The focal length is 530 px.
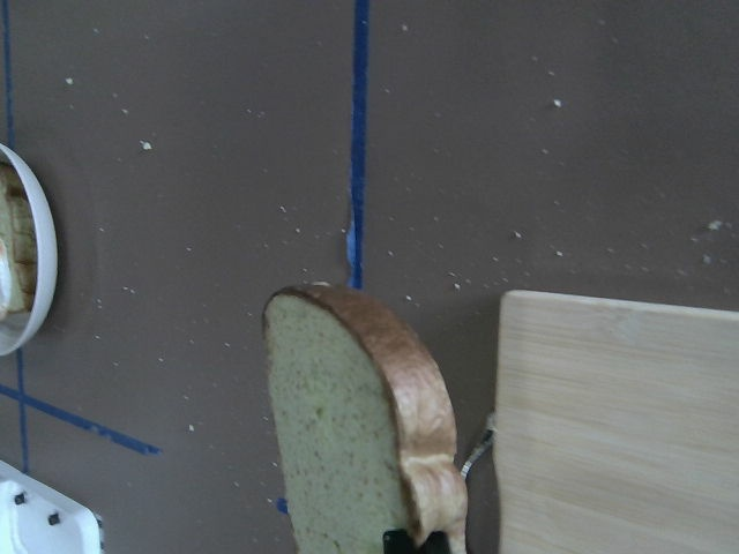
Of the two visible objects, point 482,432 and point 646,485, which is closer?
point 646,485

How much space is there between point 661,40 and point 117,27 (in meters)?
0.378

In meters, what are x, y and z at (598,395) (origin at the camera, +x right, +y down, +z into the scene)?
(0.098, 0.052, 0.230)

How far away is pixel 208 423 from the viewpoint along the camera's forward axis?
0.390 m

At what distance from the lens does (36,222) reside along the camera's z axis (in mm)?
441

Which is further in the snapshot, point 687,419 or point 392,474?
point 687,419

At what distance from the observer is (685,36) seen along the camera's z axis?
21.7 centimetres

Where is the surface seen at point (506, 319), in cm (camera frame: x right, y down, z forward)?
(6.3, 2.1, 25.0)

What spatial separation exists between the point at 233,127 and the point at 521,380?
0.792ft

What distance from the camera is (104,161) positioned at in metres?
0.430

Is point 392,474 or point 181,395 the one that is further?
point 181,395

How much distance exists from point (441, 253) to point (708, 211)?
0.120m

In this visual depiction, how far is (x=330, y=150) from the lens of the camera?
0.314 m

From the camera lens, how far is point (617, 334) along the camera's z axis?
22.5 centimetres

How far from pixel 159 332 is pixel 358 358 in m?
0.307

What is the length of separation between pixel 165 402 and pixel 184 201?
0.515 feet

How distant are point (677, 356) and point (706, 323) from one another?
0.017 meters

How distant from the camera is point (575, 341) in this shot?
0.767 feet

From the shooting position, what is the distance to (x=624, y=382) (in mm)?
225

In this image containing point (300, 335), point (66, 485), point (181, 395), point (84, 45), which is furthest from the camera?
point (66, 485)

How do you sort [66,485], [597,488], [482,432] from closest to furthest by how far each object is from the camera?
[597,488]
[482,432]
[66,485]

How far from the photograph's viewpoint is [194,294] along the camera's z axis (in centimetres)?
38.7

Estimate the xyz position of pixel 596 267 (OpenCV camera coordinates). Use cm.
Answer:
(10.2, -0.4, 24.2)
